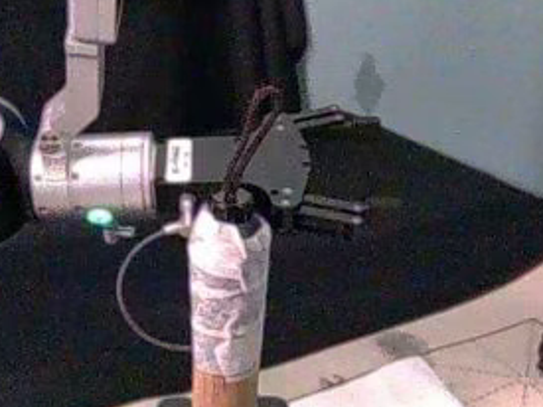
- sensor-to-point (95, 204) distance (centimetres): 47.8
- sensor-to-point (222, 159) distance (centimetres): 49.4
- sensor-to-point (176, 101) distance (centimetres): 107.7
- sensor-to-point (397, 344) distance (centimetres): 53.2
- sensor-to-point (34, 382) distance (centimetres): 51.8
- sensor-to-point (340, 172) distance (centimetres): 83.0
- sensor-to-point (121, 186) distance (centimetres): 47.7
